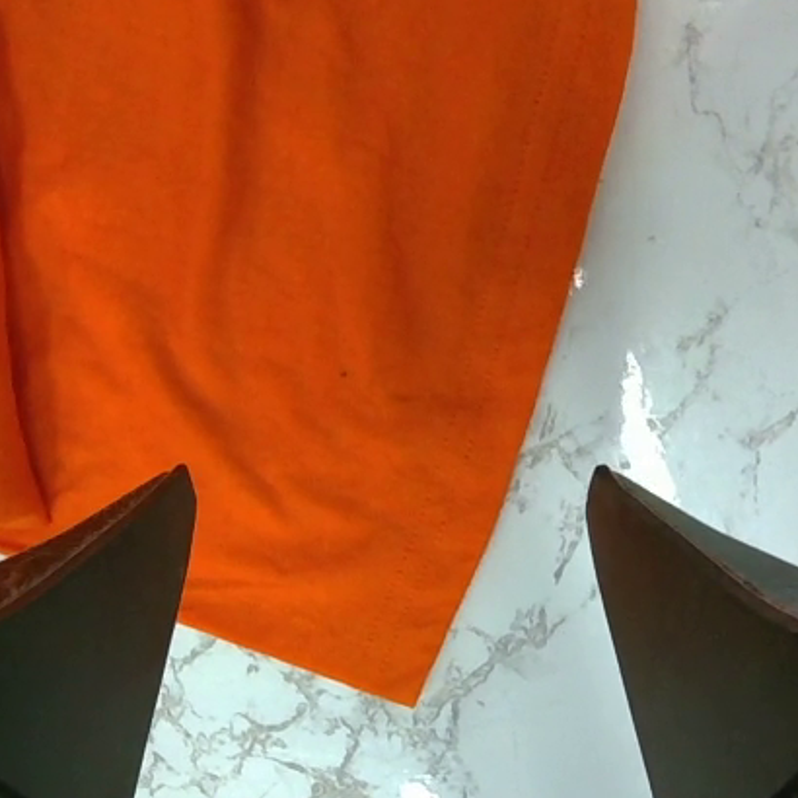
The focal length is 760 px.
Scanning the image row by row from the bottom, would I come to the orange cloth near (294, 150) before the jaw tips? no
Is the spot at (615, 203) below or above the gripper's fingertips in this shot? above
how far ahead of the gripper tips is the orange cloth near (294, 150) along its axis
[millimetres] 101
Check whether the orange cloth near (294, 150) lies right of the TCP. no
